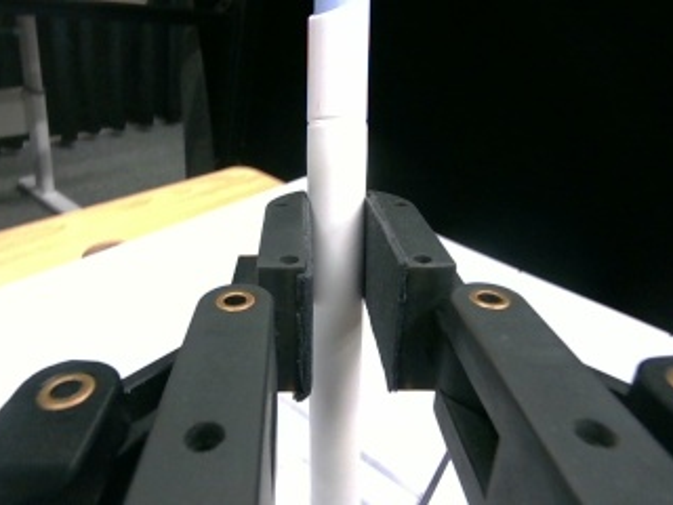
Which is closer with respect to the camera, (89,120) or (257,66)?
(257,66)

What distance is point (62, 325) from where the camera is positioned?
26.2 centimetres

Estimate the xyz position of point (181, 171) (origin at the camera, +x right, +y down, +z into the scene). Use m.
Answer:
(-0.676, -0.353, 1.948)

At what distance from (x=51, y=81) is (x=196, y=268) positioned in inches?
78.83

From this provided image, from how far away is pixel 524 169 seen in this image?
28.53 inches

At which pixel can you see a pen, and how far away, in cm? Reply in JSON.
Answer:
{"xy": [335, 261], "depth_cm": 9.7}

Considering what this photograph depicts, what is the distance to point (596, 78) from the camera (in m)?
0.650

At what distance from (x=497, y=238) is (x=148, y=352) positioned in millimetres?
641

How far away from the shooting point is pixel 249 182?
0.534 metres

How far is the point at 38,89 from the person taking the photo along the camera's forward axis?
1364mm

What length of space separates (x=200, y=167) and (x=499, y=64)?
0.936 m

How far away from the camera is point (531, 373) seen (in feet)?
0.196

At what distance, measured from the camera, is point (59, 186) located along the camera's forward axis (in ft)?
5.366

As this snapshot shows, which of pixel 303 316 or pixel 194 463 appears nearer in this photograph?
pixel 194 463

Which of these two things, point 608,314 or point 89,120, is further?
point 89,120

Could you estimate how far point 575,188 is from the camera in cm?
69.9

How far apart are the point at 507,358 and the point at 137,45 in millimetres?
2453

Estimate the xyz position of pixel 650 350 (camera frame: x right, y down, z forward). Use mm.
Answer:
(248, 77, 376)
